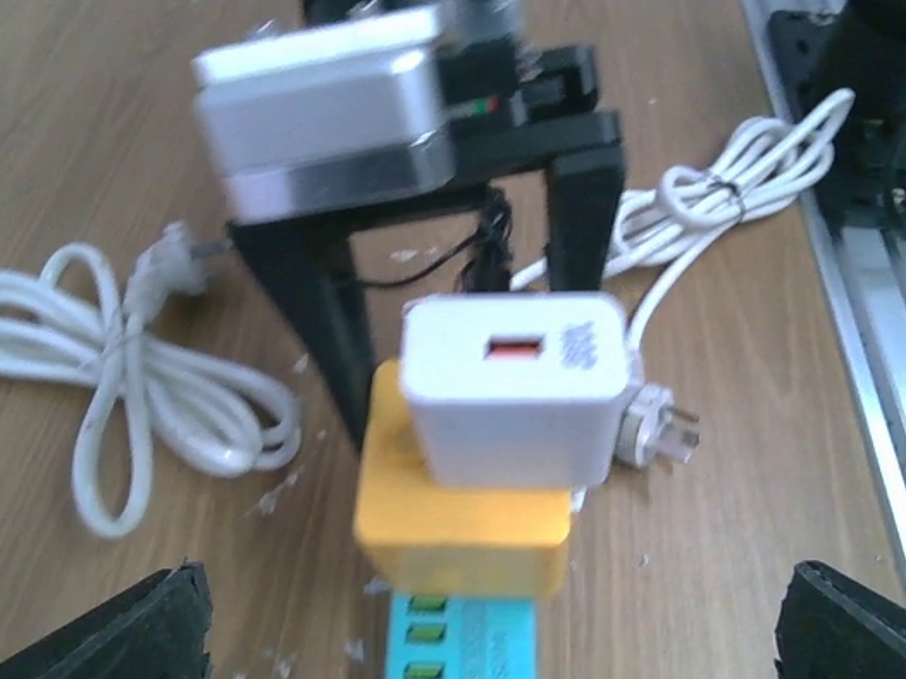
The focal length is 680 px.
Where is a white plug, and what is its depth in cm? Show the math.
Position in the image: (514, 386)
Edges: (402, 391), (632, 391)
Size in the image = 632 - 402 = 230 px
Real size ≈ 5.0 cm
Distance from the camera = focal length * real size / size in the image = 680 * 5.0 / 230 = 14.8 cm
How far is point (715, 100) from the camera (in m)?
0.43
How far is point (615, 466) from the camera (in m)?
0.29
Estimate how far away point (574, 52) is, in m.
0.17
